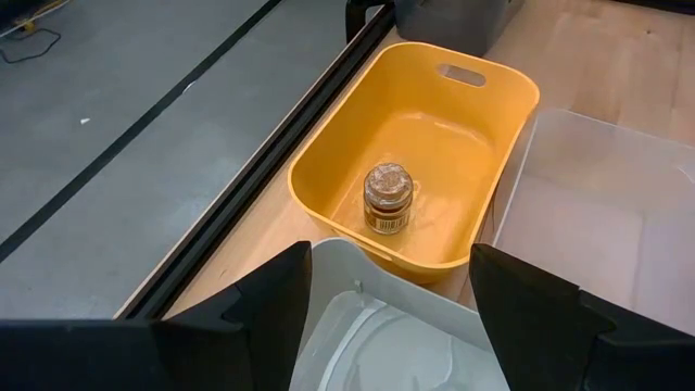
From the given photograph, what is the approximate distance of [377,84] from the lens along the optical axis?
33.5 centimetres

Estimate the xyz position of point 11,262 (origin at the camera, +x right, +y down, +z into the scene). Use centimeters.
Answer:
(-128.3, 23.8, 131.7)

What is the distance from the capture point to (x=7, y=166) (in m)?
1.587

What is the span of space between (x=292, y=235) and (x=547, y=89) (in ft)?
1.089

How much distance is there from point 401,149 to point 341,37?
175.3 centimetres

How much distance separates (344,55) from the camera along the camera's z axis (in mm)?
426

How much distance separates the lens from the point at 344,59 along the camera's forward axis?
427 millimetres

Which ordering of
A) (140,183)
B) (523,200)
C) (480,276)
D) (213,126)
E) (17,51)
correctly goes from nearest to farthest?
(480,276), (523,200), (140,183), (213,126), (17,51)

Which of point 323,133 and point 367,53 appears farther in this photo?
point 367,53

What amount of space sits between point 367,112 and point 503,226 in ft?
0.534

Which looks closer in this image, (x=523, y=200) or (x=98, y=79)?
(x=523, y=200)

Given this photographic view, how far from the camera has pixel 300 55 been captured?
185.0 cm

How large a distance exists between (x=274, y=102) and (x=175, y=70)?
651 millimetres

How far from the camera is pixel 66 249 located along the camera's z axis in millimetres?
1331

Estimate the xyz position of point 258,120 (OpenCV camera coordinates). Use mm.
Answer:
(-421, -365, 1614)

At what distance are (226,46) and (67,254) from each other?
1290 mm

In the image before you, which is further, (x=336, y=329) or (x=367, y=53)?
(x=367, y=53)

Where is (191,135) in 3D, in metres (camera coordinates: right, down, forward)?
(-0.727, -0.293, 1.599)

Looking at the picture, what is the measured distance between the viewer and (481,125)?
13.88 inches

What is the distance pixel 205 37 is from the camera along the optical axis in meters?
2.005

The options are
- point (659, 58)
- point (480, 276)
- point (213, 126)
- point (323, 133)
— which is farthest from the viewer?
point (213, 126)

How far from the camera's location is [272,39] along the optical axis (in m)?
1.944

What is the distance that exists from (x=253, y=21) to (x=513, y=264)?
7.599ft
